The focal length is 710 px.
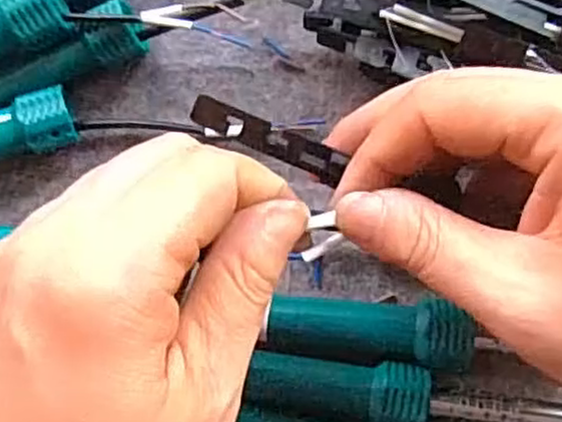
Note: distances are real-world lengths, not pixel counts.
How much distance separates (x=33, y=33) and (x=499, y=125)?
0.618ft

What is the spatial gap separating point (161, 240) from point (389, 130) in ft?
0.226

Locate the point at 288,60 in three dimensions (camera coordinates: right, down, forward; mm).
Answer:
(3, -63, 293)

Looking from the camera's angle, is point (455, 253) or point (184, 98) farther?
point (184, 98)

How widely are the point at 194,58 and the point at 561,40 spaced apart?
0.149 metres

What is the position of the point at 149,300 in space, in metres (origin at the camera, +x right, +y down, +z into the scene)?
(-0.030, 0.020, 0.168)

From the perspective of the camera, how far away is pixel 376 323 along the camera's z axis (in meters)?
0.263

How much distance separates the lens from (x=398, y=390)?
0.854 feet

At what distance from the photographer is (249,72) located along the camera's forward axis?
29.6 cm

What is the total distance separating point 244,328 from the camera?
190 mm

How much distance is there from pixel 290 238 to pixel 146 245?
0.141ft

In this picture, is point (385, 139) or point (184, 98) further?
point (184, 98)

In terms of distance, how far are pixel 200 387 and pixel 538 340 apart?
0.283ft

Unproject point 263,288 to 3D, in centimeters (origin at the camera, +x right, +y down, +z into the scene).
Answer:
(-0.4, 2.0, 19.2)

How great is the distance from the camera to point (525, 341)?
7.07 inches

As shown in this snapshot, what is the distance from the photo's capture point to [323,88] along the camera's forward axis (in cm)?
28.9

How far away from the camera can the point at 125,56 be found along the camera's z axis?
11.44 inches

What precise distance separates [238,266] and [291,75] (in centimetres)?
12.7

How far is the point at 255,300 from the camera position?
0.191 metres

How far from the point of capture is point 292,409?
10.63 inches
